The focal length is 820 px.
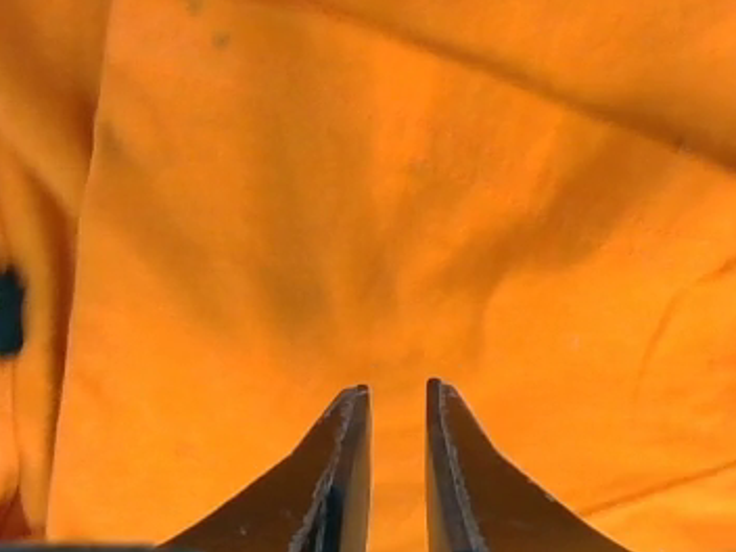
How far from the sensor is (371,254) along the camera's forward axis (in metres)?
0.17

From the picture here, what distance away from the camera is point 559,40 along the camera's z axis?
15.3cm

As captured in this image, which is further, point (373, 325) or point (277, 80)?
point (373, 325)

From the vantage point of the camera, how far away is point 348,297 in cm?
17.9

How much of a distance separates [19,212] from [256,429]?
0.07 metres

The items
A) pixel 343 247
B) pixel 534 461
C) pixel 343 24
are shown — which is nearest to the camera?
pixel 343 24

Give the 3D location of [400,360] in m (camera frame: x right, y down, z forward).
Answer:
(0.008, 0.020, 0.189)

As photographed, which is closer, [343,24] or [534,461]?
[343,24]

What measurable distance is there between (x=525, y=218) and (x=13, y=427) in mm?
124

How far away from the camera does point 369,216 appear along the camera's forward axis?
168mm

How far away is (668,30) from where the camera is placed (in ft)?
0.50

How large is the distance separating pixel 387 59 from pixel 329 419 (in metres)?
0.07

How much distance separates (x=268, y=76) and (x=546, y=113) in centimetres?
5.3

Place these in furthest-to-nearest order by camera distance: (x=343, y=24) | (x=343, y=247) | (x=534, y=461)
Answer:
(x=534, y=461)
(x=343, y=247)
(x=343, y=24)

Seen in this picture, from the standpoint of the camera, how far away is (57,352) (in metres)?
0.18

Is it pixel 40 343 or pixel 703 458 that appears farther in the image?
pixel 703 458

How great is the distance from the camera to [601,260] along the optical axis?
6.81 inches

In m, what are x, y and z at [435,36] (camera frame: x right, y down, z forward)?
(0.013, -0.044, 0.152)

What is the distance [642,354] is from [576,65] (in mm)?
71

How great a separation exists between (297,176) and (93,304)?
5.1 centimetres

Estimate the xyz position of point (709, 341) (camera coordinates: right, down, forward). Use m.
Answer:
(0.079, 0.015, 0.186)

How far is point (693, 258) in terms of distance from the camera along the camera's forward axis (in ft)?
0.56

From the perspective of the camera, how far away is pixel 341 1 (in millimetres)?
148
